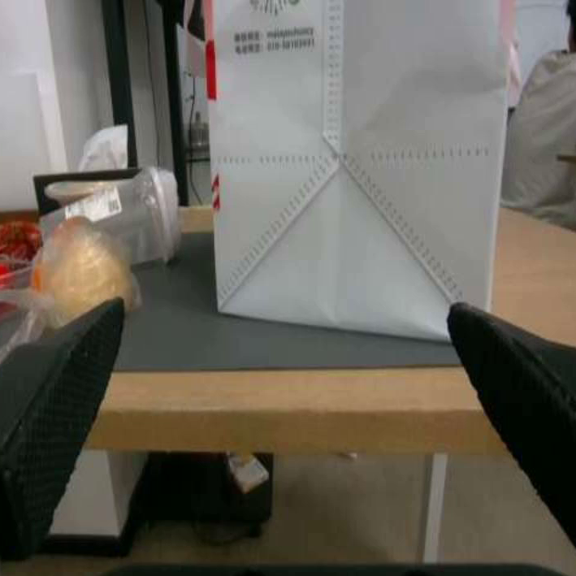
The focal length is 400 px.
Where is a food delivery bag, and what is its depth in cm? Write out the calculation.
Pixel: (356, 163)
Endpoints: (211, 170), (501, 170)
Size in pixels = 501 - 211 = 290 px
Actual size ≈ 18.4 cm
Depth = focal length * actual size / size in pixels = 400 * 18.4 / 290 = 25.4 cm
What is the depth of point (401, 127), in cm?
23.5
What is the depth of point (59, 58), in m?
0.809
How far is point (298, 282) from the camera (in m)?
0.280
